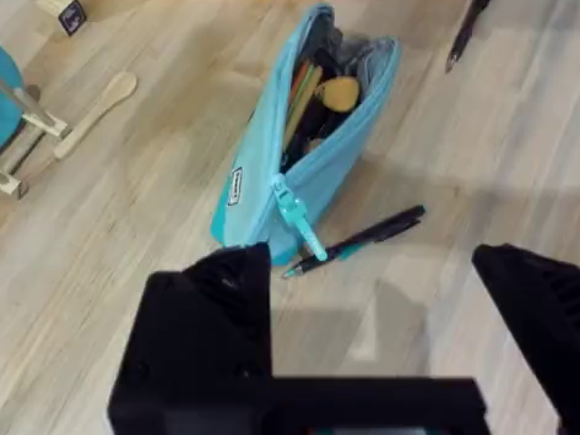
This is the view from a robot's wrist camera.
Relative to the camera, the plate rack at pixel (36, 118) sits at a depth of 16.1 in.
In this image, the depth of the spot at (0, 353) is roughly 14.5 in.
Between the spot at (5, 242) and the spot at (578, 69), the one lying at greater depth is the spot at (578, 69).
